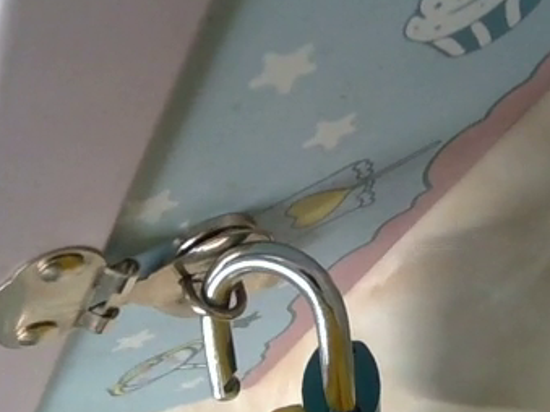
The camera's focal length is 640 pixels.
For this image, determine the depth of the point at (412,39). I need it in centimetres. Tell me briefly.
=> Depth: 6.9 cm.
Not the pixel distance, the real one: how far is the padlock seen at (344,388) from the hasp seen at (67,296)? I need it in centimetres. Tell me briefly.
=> That's roughly 3.8 cm.
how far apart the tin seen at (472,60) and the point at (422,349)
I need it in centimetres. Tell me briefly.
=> I'd say 5.9 cm.
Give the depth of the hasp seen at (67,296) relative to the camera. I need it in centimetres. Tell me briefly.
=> The camera is 8.1 cm from the hasp seen at (67,296).
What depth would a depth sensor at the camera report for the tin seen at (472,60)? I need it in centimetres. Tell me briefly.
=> About 7.7 cm from the camera.
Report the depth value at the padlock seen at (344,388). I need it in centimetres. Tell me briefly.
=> 8.6 cm or so.
